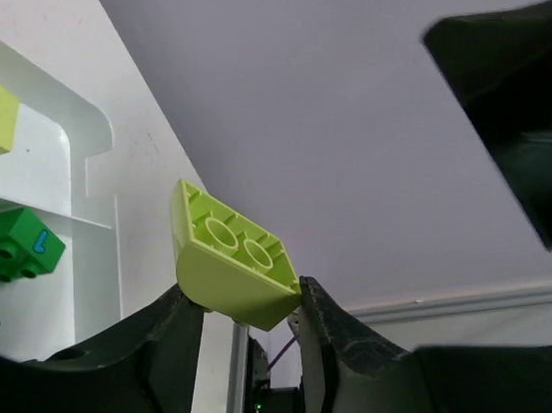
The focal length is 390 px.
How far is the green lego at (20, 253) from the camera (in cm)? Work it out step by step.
Physical size: about 3.5 cm
Edges: (11, 211), (25, 277)
Size in pixels = sqrt((25 - 11)^2 + (277 - 211)^2) = 67 px
Depth = focal length * physical size / size in pixels = 390 * 3.5 / 67 = 20.4 cm
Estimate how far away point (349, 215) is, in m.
0.66
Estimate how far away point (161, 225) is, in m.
0.39
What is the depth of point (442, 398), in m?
0.03
